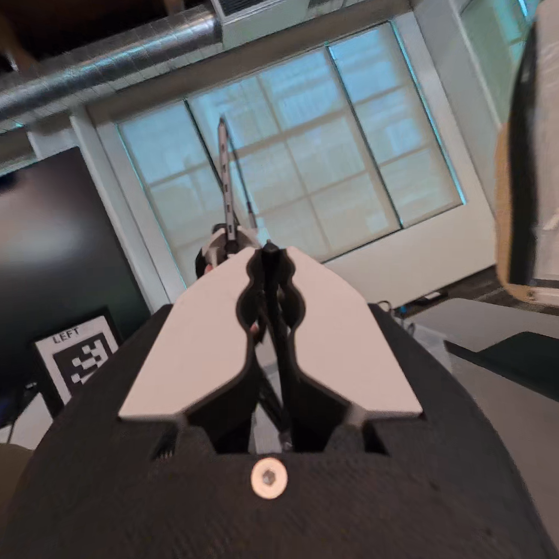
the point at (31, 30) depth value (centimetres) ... 223.6
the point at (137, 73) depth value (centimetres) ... 220.8
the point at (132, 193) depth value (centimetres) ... 285.3
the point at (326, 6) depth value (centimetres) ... 231.0
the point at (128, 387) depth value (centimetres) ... 7.0
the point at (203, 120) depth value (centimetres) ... 294.5
